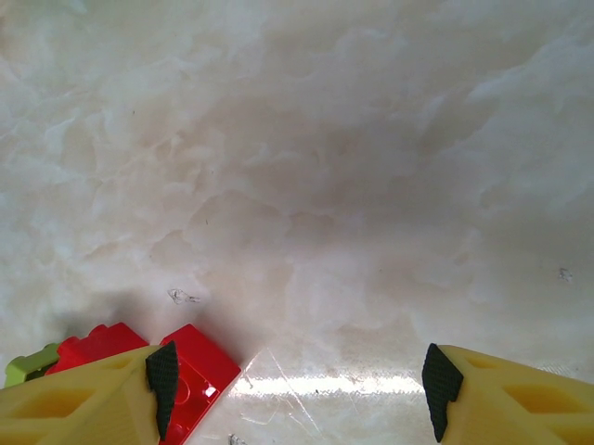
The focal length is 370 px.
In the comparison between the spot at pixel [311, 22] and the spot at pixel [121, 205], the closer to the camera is the spot at pixel [311, 22].
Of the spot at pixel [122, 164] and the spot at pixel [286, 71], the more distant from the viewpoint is the spot at pixel [122, 164].
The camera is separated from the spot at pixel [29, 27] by 0.180 m.
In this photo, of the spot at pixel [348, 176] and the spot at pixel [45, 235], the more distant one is the spot at pixel [45, 235].
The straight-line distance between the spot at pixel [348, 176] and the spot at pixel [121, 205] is 0.109 m.
